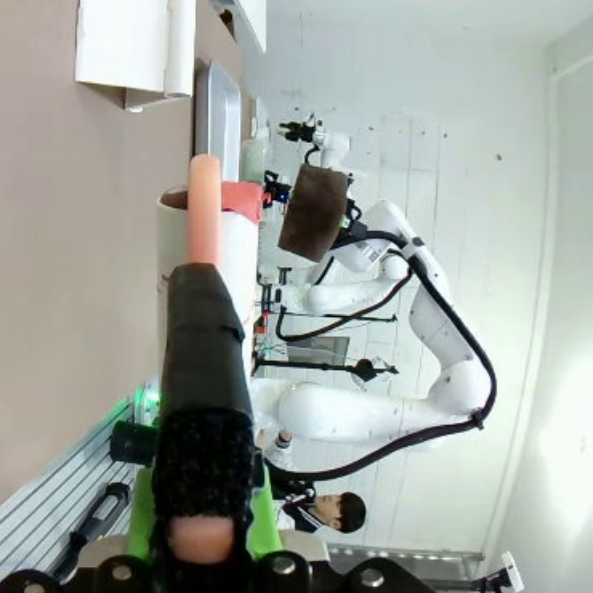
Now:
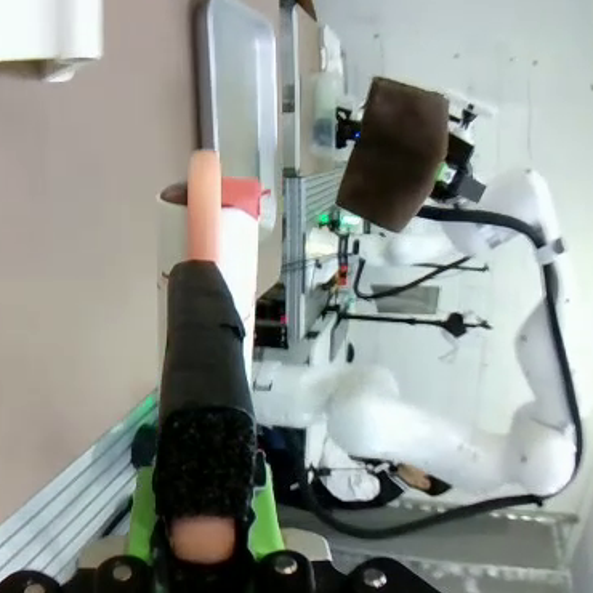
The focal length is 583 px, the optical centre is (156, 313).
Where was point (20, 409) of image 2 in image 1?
[93, 352]
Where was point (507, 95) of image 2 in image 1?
[417, 165]
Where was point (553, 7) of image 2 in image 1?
[466, 84]
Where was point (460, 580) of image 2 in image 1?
out of view
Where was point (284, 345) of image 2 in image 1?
hidden
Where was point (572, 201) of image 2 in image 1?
[475, 262]
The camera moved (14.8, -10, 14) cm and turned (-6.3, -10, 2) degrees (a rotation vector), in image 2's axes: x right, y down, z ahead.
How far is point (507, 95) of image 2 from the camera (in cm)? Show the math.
Same point in image 1: (417, 165)
Lens distortion: too large to triangulate
Depth ≈ 287.6 cm
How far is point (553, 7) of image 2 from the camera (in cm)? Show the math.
Same point in image 1: (466, 84)
Lens distortion: too large to triangulate
Depth ≈ 255.2 cm
